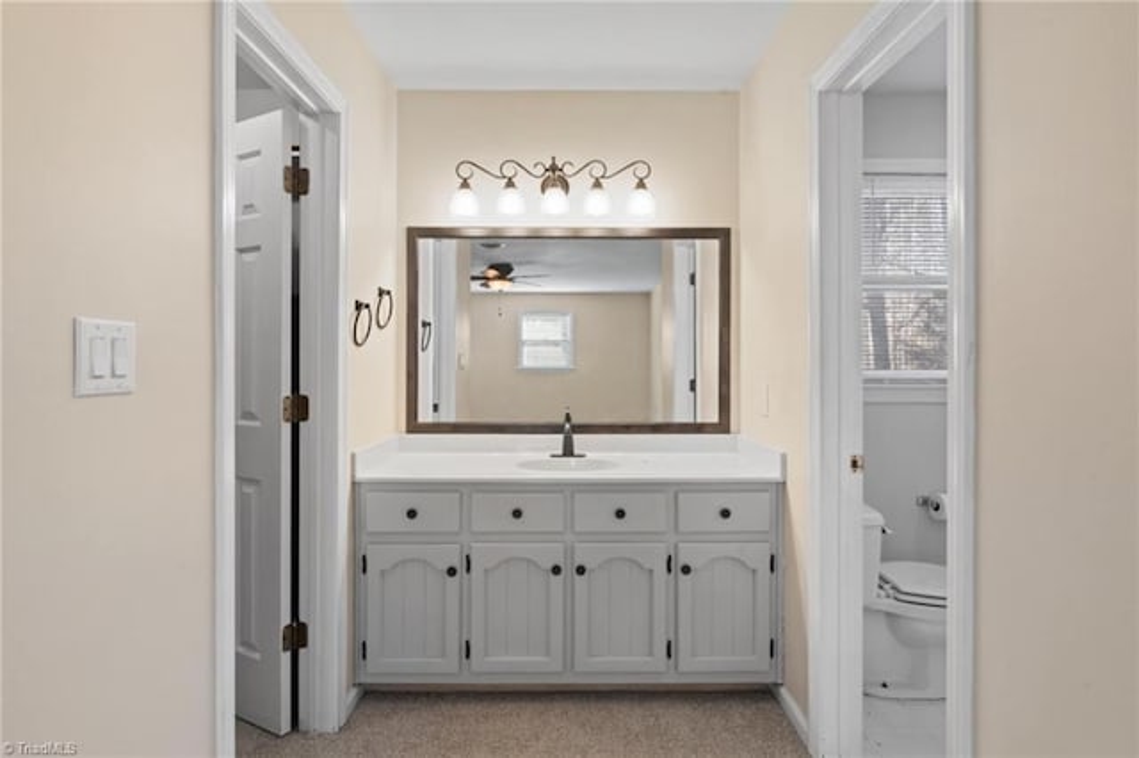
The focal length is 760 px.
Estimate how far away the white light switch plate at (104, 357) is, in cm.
115.6
